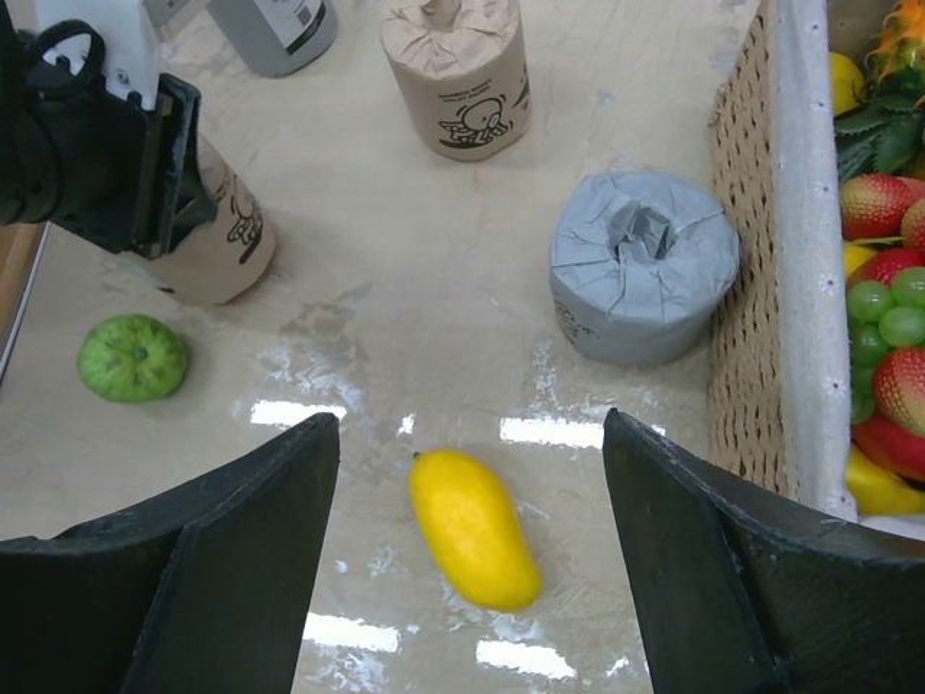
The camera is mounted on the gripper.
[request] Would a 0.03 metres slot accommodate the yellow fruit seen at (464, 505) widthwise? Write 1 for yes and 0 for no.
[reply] 0
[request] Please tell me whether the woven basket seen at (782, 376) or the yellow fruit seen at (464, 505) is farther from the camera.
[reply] yellow fruit
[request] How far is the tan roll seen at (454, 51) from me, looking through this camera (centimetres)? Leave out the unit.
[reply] 40.1
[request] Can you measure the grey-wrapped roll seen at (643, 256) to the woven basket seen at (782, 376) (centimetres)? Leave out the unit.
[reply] 10.8
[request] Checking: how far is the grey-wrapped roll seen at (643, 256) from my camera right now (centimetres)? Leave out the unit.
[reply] 34.0
